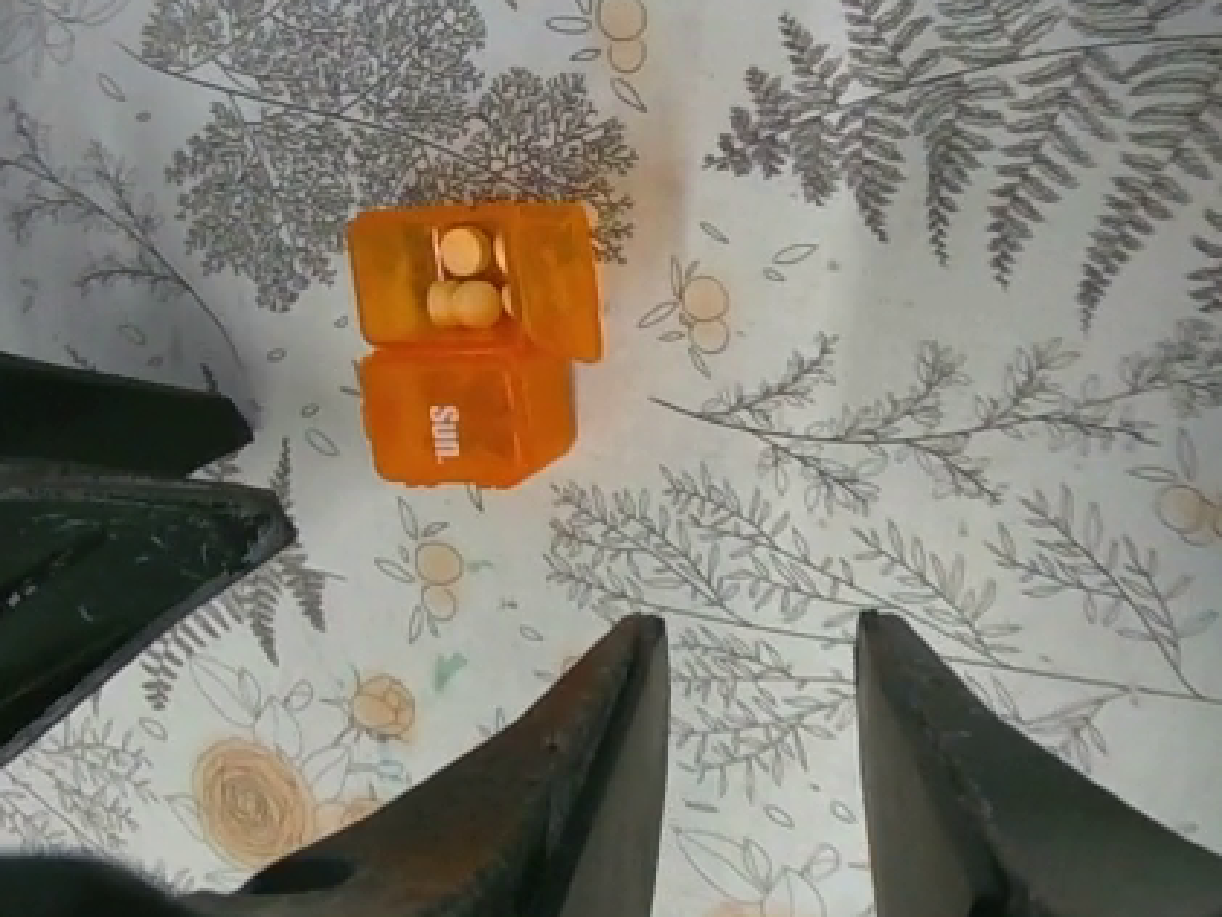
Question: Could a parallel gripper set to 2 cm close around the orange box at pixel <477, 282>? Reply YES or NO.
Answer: NO

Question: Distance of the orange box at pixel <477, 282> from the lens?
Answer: 26.5 cm

